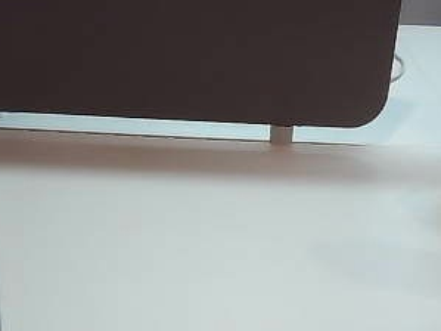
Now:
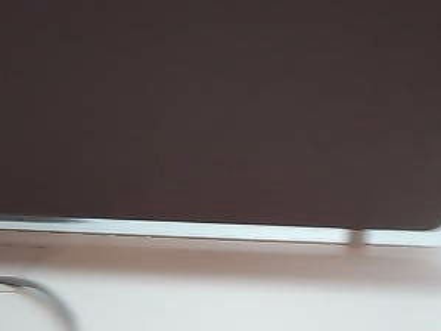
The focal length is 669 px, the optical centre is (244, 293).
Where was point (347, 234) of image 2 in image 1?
[274, 131]
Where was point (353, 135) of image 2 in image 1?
[278, 20]
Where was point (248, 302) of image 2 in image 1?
[170, 195]
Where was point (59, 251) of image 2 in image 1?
out of view
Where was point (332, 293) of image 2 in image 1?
[256, 187]
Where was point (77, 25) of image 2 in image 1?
out of view
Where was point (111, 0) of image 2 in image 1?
out of view
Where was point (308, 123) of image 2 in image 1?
[232, 6]
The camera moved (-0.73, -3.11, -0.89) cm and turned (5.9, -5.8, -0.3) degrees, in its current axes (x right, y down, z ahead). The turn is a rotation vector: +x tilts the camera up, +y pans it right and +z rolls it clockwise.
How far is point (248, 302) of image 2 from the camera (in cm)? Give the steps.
Match in image 1: (170, 195)
Lens distortion: small
Without the rotation = (170, 195) rotated by (-5.9, 5.8, 0.3) degrees = (239, 265)
Parallax in y = 265 - 302 = -37 px
Pixels from centre = 265 - 293 = -28 px
Depth = (focal length * move down - pixels from centre * move ahead) / parallax = (669 * (-3.11) - (-28) * (-0.89)) / (-37) = (-2080.59 - 24.92) / (-37) = -2105.51 / (-37) = 56.9 cm
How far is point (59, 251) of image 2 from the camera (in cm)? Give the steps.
Match in image 1: out of view, so can't triangulate
Depth ~ 69.2 cm
